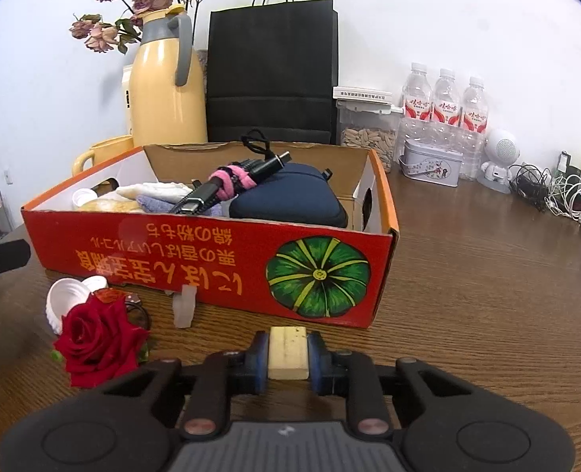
**Question:** the depth at the surface at x=464, y=371? No need to be exact. Tell me briefly.
**Answer:** Estimated at 15cm.

**Question:** Tell me the distance between the camera and the surface at x=300, y=309. No need to be exact. Tell me briefly.
**Answer:** Looks like 18cm.

**Question:** Compute the depth of the surface at x=90, y=354 in camera coordinates. No need to be exact. Answer in a sentence.
**Answer:** It's 12cm away.

**Question:** Between the surface at x=377, y=127 and the surface at x=211, y=400, which is nearer the lens? Tell me briefly.
**Answer:** Closer: the surface at x=211, y=400

**Question:** what is distance of the surface at x=212, y=301 to the camera
No need to be exact. Answer in a sentence.
**Answer:** Its depth is about 20cm.

